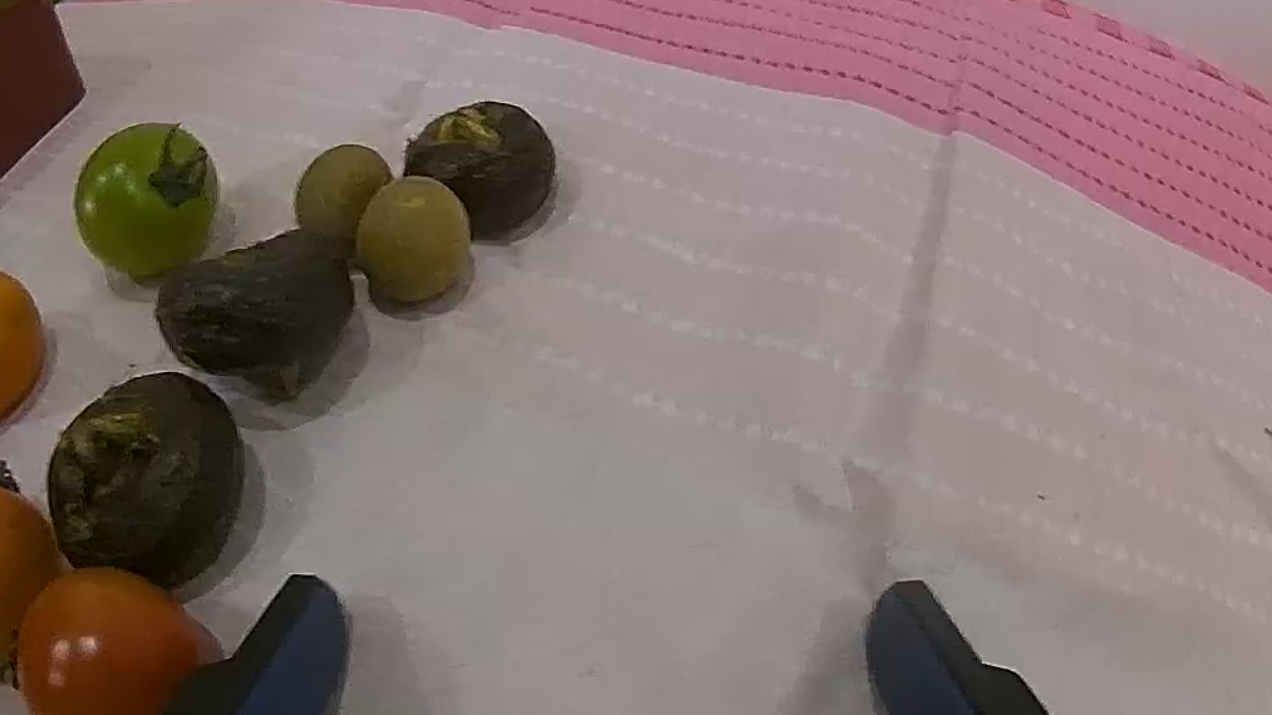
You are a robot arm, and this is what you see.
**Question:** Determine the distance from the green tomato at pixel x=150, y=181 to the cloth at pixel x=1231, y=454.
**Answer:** About 25.6 cm, straight-line.

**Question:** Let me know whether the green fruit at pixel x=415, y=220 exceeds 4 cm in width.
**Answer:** no

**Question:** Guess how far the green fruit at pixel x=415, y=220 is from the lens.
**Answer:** Depth: 14.7 cm.

